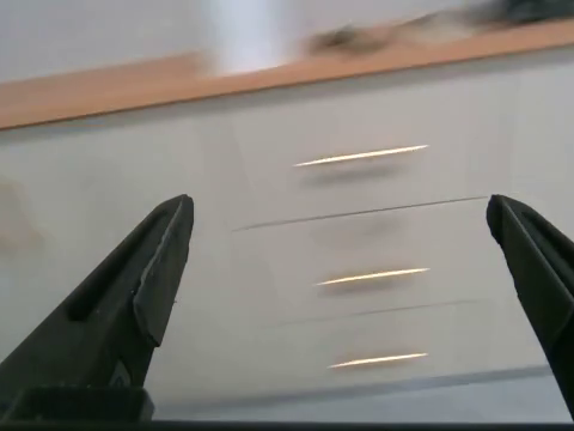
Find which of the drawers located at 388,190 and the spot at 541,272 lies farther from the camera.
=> the drawers located at 388,190
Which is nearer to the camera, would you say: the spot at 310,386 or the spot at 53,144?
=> the spot at 53,144
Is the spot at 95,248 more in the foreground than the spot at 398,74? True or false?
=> false
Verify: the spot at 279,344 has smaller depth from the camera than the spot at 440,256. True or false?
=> false
